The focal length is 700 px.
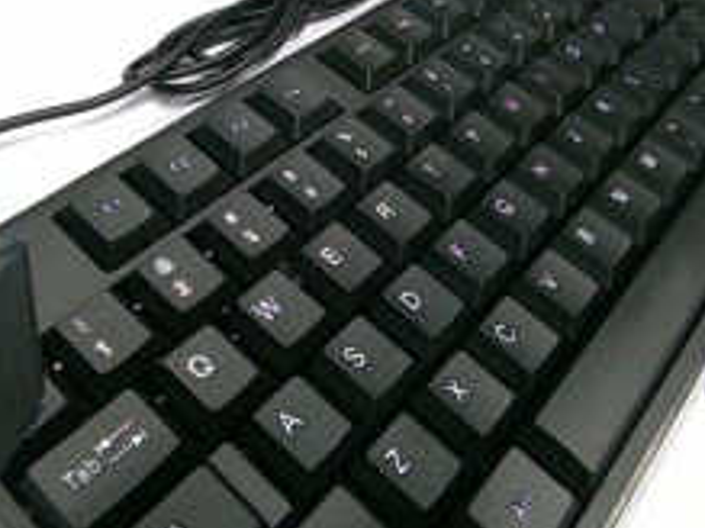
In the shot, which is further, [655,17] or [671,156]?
[655,17]

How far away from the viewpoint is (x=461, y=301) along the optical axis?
0.500 ft

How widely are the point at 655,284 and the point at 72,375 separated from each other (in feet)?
0.430

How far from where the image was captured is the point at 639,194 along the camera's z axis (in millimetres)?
184

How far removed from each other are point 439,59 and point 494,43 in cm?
2.2

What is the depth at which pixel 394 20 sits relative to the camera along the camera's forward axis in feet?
0.666

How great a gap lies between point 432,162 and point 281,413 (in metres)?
0.076

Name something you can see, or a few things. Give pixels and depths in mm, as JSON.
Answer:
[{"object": "keyboard", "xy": [468, 236], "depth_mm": 163}]

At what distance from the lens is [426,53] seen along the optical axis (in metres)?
0.204

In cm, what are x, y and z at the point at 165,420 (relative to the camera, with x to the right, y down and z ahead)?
(-3.4, 2.8, 12.8)

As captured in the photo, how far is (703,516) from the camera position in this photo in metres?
0.156

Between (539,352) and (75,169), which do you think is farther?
(75,169)

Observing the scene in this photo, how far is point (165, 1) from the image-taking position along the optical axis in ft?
0.728

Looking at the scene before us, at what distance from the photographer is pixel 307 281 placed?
0.151m

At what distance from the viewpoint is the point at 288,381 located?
13.3 cm

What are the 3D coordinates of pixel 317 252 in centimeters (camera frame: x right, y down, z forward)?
(-0.8, -0.3, 15.1)

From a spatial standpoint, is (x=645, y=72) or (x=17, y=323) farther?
(x=645, y=72)

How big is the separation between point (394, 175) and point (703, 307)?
80 mm
